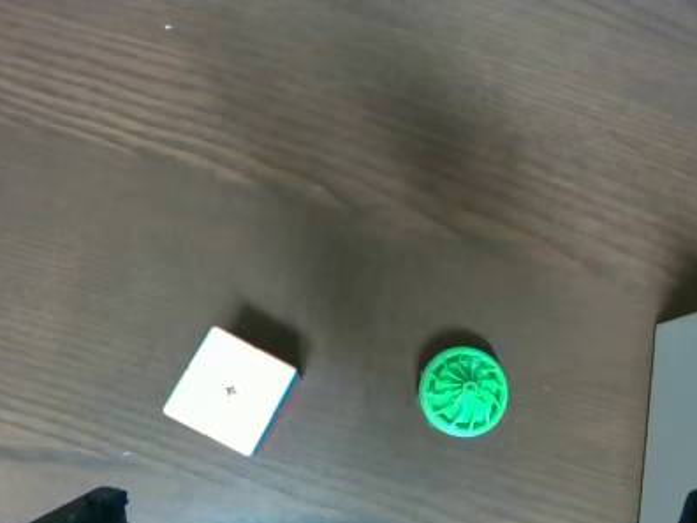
Width-wise, the green round toy comes in at 5 centimeters.
The green round toy sits 33 centimeters from the camera.
